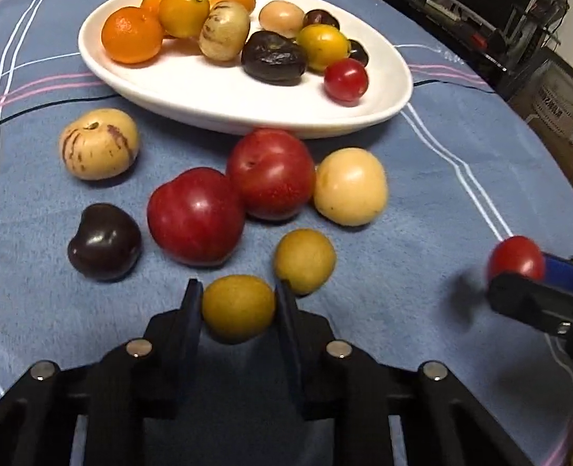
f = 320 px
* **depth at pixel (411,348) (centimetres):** 13.7
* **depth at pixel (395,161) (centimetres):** 20.1
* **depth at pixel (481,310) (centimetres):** 16.0
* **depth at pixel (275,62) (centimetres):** 19.2
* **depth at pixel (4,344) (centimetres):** 8.7
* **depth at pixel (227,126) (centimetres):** 14.7
